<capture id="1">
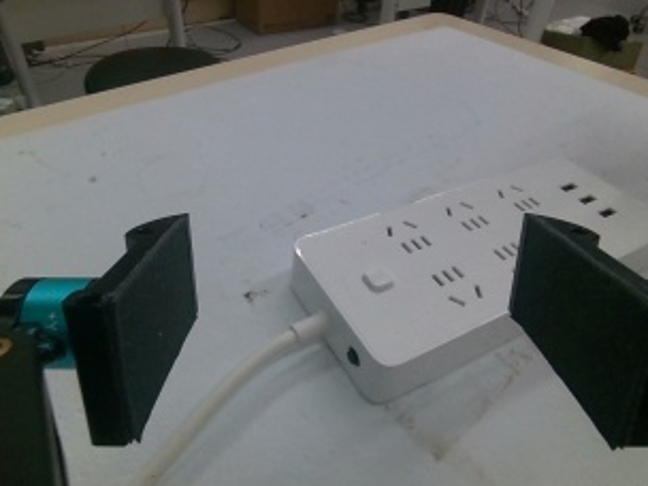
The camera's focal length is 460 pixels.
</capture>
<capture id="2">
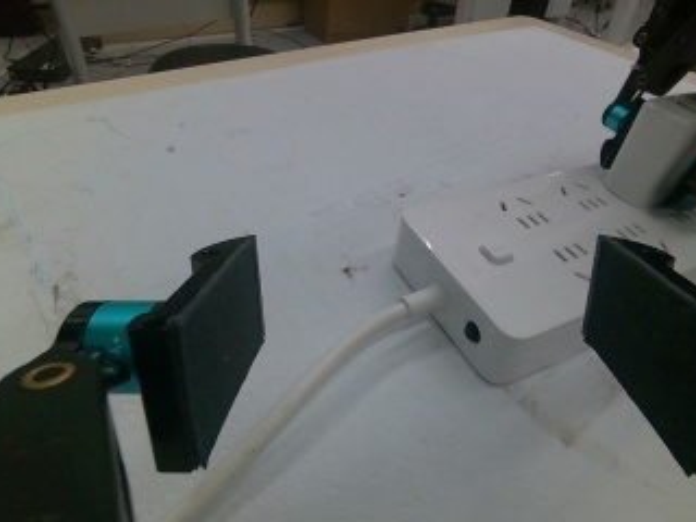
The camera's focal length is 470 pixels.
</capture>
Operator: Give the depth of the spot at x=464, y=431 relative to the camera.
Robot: Around 17cm.
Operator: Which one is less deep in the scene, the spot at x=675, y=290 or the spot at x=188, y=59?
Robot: The spot at x=675, y=290 is the nearer one.
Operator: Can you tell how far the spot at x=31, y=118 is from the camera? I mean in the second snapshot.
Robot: That's 33cm.
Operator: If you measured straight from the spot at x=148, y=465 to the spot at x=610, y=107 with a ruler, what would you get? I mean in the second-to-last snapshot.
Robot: The distance is about 51cm.
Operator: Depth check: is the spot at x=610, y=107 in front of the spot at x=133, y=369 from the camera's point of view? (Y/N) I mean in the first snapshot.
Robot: N
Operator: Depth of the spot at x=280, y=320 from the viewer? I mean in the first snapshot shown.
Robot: It's about 24cm away.
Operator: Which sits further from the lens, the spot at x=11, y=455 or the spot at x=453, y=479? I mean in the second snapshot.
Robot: Farther: the spot at x=453, y=479
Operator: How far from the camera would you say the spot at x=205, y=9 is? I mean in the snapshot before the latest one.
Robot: Depth: 263cm.
